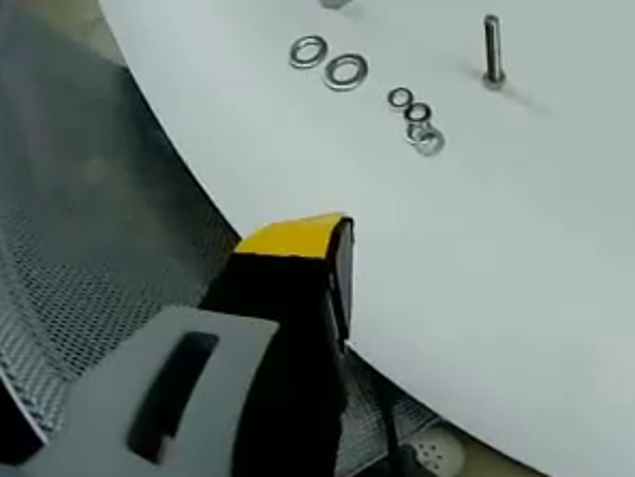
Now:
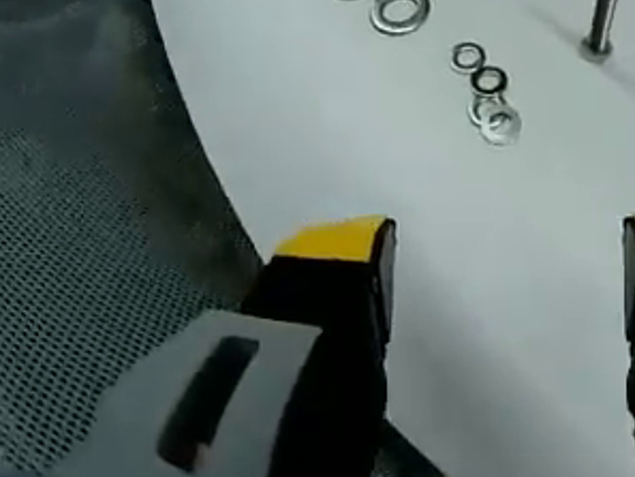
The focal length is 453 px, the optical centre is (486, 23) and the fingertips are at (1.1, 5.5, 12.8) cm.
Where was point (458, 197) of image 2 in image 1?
[404, 197]
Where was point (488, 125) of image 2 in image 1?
[419, 143]
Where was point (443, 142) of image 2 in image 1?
[386, 160]
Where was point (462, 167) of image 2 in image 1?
[402, 176]
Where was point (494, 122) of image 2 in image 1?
[424, 141]
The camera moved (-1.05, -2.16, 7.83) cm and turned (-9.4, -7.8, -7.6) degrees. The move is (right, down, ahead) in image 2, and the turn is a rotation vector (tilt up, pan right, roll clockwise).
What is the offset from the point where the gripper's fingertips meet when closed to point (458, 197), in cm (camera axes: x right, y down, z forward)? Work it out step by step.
Same point in image 1: (404, 197)
Lens distortion: small
Corrected for the turn = (404, 197) rotated by (9.4, 7.8, 7.6) degrees = (453, 107)
Disparity in y = 107 − 197 = -90 px
Pixels from centre = 107 − 23 = 84 px
Depth = (focal length × move down − pixels from centre × move ahead) / disparity = (453 × (-2.16) − 84 × 7.83) / (-90) = (-978.48 − 657.72) / (-90) = -1636.2 / (-90) = 18.2 cm
Right of the camera ≈ -1.2 cm
Down from the camera ≈ 7.4 cm
From the fingertips = (right, down, depth) − fingertips = (-1.2, 7.4, 18.2) − (1.1, 5.5, 12.8) = (-2.3, 1.9, 5.4) cm
Would the fingertips close on that exact spot? no
